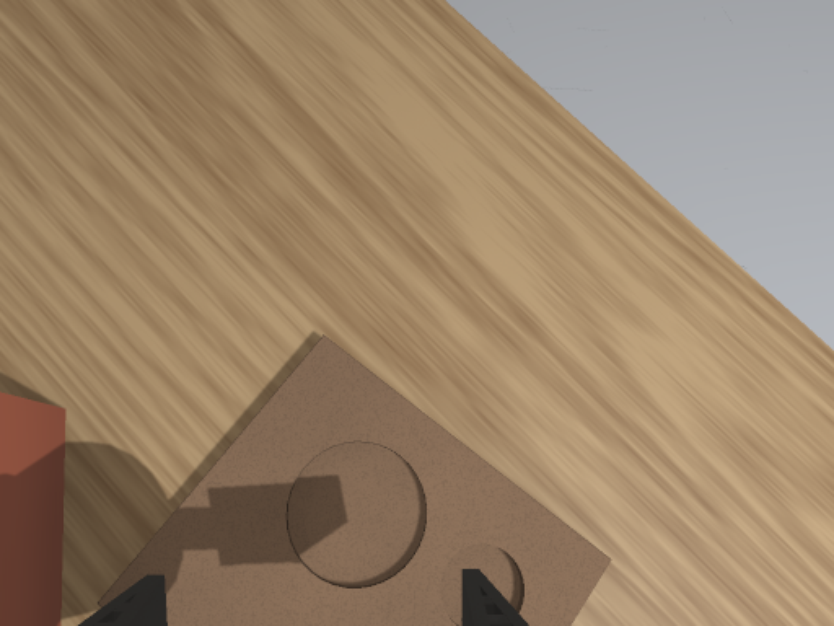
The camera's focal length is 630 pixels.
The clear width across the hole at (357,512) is 50 mm.
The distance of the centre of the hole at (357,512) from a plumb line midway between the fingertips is 20 mm.
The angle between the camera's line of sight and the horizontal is 74°.
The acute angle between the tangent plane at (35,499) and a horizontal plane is 90°.
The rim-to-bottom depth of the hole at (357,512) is 5 mm.
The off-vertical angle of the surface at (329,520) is 90°.
